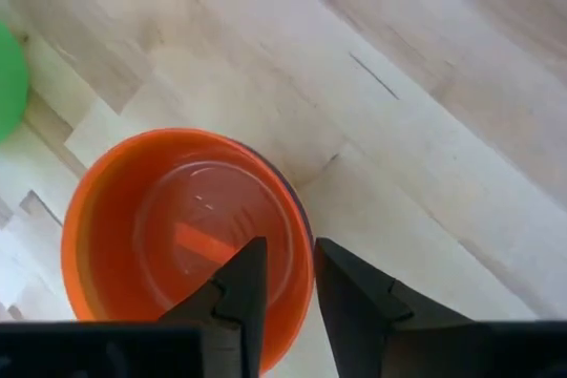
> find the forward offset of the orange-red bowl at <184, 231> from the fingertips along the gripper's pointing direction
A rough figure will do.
6 cm
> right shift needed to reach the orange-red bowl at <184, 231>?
nope
